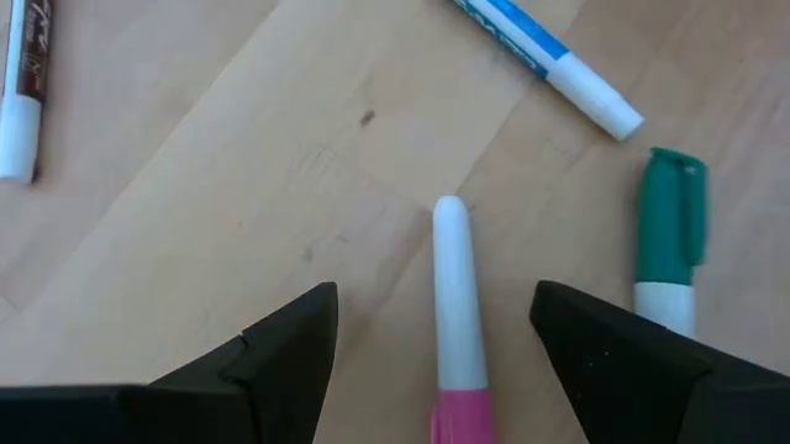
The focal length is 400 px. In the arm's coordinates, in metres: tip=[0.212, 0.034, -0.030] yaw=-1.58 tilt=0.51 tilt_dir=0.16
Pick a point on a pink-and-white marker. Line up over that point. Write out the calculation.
Pink-and-white marker: at (456, 307)
Spot straight below the gripper: (435, 295)
Error right in the picture: about 0.005 m
Error up in the picture: about -0.002 m
Picture right, in the arm's axes = (cos(yaw), sin(yaw)) = (cos(-1.58), sin(-1.58)) = (-0.009, -1.000)
Picture up, in the arm's axes = (-sin(yaw), cos(yaw)) = (1.000, -0.009)
Move = error right * picture right + error up * picture up = 0.005 * (-0.009, -1.000) + (-0.002) * (1.000, -0.009) = (-0.002, -0.005) m
Target = tip + move = (0.212, 0.034) + (-0.002, -0.005) = (0.210, 0.029) m
Length of the move = sqrt((-0.002)^2 + (-0.005)^2) = 0.005 m
Lined up before the move (within 0.02 m)? 0.005 < 0.02, so yes
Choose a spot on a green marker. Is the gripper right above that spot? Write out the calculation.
Green marker: at (669, 241)
Spot straight below the gripper: (435, 295)
Error right in the picture: about 0.050 m
Error up in the picture: about 0.011 m
Picture right, in the arm's axes = (cos(yaw), sin(yaw)) = (cos(-1.58), sin(-1.58)) = (-0.009, -1.000)
Picture up, in the arm's axes = (-sin(yaw), cos(yaw)) = (1.000, -0.009)
Move = error right * picture right + error up * picture up = 0.050 * (-0.009, -1.000) + 0.011 * (1.000, -0.009) = (0.011, -0.050) m
Target = tip + move = (0.212, 0.034) + (0.011, -0.050) = (0.223, -0.016) m
Length of the move = sqrt(0.011^2 + (-0.050)^2) = 0.051 m
Lined up (within 0.02 m)? 0.051 >= 0.02, so no
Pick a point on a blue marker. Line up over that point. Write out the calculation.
Blue marker: at (542, 56)
Spot straight below the gripper: (435, 295)
Error right in the picture: about 0.026 m
Error up in the picture: about 0.056 m
Picture right, in the arm's axes = (cos(yaw), sin(yaw)) = (cos(-1.58), sin(-1.58)) = (-0.009, -1.000)
Picture up, in the arm's axes = (-sin(yaw), cos(yaw)) = (1.000, -0.009)
Move = error right * picture right + error up * picture up = 0.026 * (-0.009, -1.000) + 0.056 * (1.000, -0.009) = (0.056, -0.027) m
Target = tip + move = (0.212, 0.034) + (0.056, -0.027) = (0.268, 0.007) m
Length of the move = sqrt(0.056^2 + (-0.027)^2) = 0.062 m
Lined up before the move (within 0.02 m)? 0.062 >= 0.02, so no
